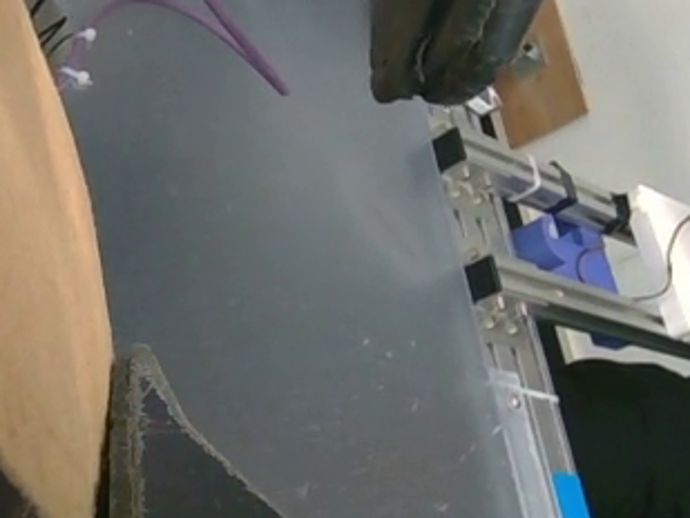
What's the depth to the spot at x=487, y=56, in centimetres? Digits only. Answer: 8.8
Compute the depth of the spot at x=461, y=152 in camera coordinates. [centimetres] Digits only. Answer: 84.4
Compute the depth of the spot at x=474, y=389 in camera coordinates. [centimetres] Digits only. Answer: 74.2
What's farther from the viewpoint: the spot at x=72, y=61 or the spot at x=146, y=434? Answer: spot at x=72, y=61
depth of the spot at x=195, y=266
[centimetres] Digits only. Answer: 57.8
The spot at x=146, y=434 to the spot at x=72, y=61, how far, in centimetres? Digits only. Answer: 50.8
What's the camera's distance to the spot at x=414, y=347, in centimetres? Digits only. Answer: 70.6
